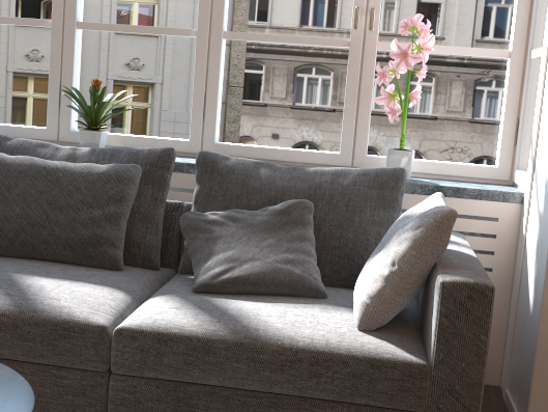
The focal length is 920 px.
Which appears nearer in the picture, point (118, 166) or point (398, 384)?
point (398, 384)

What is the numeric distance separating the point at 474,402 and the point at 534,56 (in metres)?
1.74

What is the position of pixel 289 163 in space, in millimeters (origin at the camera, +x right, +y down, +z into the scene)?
(69, -192, 4167)

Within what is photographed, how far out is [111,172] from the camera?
11.5ft

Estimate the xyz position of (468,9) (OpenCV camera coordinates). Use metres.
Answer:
(11.57, -11.66, 55.40)

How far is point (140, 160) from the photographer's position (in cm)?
363

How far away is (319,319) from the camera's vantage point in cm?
292

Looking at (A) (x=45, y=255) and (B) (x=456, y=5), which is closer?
(A) (x=45, y=255)

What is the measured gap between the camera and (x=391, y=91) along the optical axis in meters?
4.02

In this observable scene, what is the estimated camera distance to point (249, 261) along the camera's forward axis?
3.19 metres

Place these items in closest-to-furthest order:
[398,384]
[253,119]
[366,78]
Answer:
[398,384]
[366,78]
[253,119]

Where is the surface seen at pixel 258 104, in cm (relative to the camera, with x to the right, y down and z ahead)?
(-103, -657, 5941)

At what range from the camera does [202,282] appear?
3.12 metres

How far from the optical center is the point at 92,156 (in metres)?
3.66

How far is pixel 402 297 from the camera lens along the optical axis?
2840mm

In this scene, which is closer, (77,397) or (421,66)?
(77,397)

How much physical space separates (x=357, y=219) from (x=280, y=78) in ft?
184

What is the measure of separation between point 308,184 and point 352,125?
676 millimetres

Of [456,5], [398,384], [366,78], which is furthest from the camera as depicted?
[456,5]

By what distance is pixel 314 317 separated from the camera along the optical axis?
2.94 m

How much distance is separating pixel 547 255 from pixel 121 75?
192 ft

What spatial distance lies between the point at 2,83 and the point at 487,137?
1250 inches

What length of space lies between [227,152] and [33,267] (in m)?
1.20
